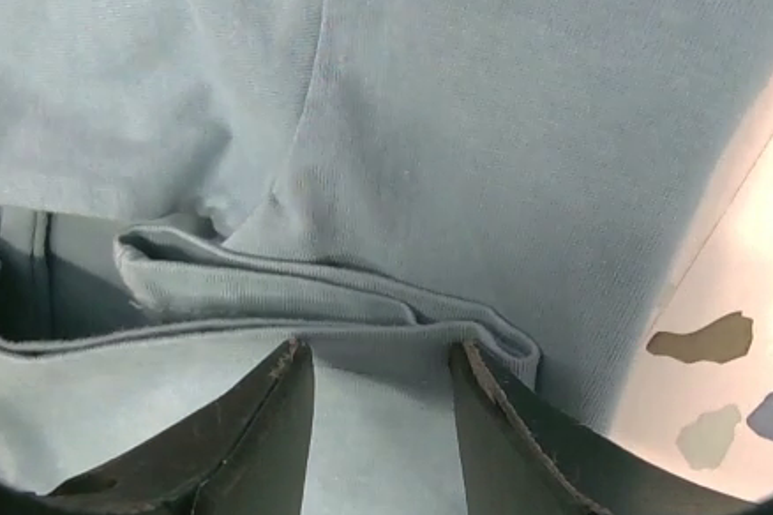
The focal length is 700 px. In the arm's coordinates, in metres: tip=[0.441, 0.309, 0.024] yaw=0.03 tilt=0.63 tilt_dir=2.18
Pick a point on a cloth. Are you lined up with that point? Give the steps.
Cloth: pixel (387, 101)
Spot straight below the gripper: (382, 354)
Error right in the image: about 0.001 m
Error up in the image: about 0.053 m
Image right, in the arm's axes = (cos(yaw), sin(yaw)) = (cos(0.03), sin(0.03)) = (1.000, 0.030)
Image up, in the arm's axes = (-sin(yaw), cos(yaw)) = (-0.030, 1.000)
Move = error right * image right + error up * image up = 0.001 * (1.000, 0.030) + 0.053 * (-0.030, 1.000) = (-0.001, 0.053) m
Goal = tip + move = (0.441, 0.309) + (-0.001, 0.053) = (0.440, 0.362) m
Distance to move = sqrt((-0.001)^2 + 0.053^2) = 0.053 m
Lined up (within 0.02 m)? 0.053 >= 0.02, so no
